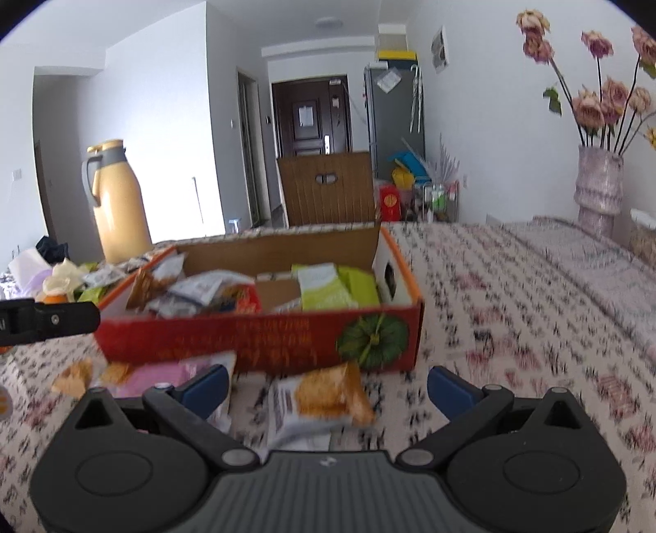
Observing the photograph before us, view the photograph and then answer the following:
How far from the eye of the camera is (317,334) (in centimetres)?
23.6

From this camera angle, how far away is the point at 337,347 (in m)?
0.242

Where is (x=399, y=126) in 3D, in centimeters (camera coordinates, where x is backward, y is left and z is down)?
(-264.2, -69.5, -169.3)

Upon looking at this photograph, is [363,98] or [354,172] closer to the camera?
[354,172]

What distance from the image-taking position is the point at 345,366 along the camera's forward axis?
0.245 meters

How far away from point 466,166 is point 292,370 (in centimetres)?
189.6

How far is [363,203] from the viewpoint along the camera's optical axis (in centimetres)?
123.7

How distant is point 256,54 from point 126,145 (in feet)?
7.587

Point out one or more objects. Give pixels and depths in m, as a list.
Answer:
- cracker packet [324,398]: 0.220 m

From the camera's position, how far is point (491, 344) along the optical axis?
277mm

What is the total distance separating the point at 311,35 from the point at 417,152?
2.488 meters

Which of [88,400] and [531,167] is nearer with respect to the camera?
[88,400]

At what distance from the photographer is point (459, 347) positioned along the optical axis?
280 millimetres

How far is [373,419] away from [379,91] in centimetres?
313.4

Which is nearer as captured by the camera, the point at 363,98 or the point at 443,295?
the point at 443,295

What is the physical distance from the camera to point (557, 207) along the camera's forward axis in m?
0.806

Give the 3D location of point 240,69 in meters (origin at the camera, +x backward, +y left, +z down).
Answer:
(-2.806, 1.074, -2.737)

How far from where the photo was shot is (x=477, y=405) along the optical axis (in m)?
0.075
